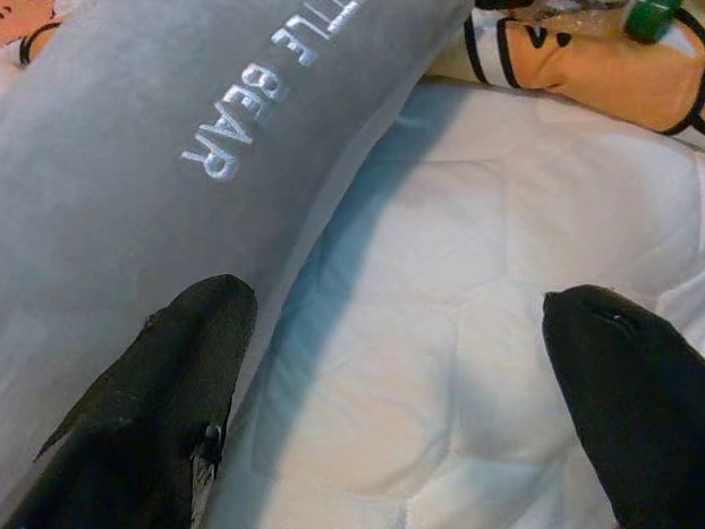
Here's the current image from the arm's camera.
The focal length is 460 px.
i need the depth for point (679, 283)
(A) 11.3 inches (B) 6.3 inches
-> A
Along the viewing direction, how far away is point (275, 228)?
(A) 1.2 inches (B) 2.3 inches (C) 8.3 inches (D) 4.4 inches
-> C
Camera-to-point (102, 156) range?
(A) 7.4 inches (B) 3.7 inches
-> A
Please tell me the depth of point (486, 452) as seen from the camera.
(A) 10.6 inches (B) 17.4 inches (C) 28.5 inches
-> A
